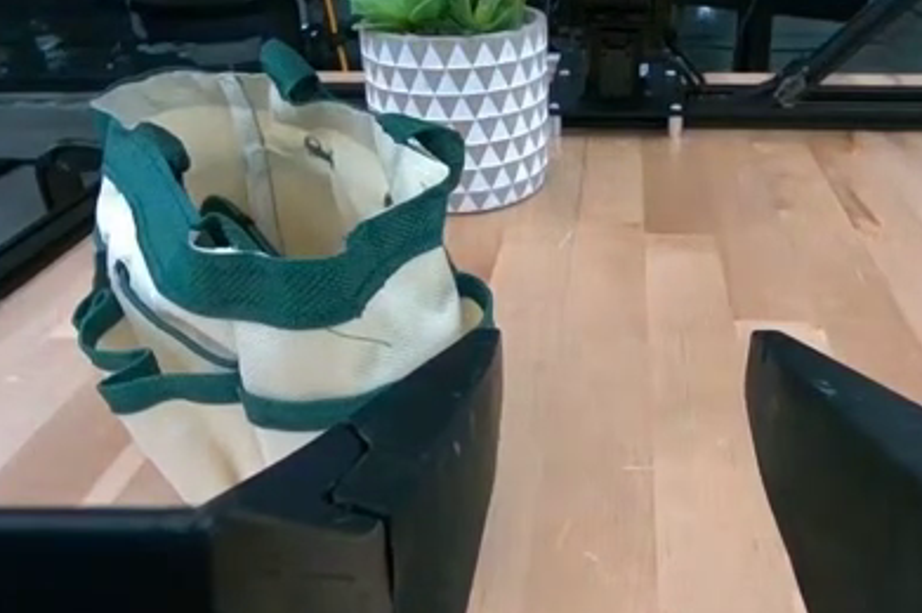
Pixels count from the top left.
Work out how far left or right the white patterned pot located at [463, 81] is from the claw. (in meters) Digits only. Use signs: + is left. +0.070
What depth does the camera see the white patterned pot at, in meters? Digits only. 0.504
